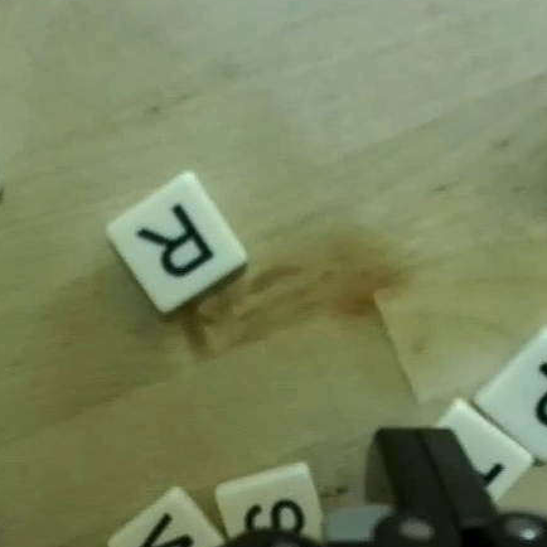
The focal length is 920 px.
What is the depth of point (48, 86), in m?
0.159
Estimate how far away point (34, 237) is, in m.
0.167
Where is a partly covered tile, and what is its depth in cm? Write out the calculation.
Position in the image: (271, 498)
Endpoints: (222, 521), (319, 497)
Size in the image = √((319 − 222)² + (521 − 497)²) = 100 px
Real size ≈ 1.9 cm
Depth = focal length × real size / size in the image = 920 × 1.9 / 100 = 17.5 cm
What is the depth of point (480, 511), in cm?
13.7
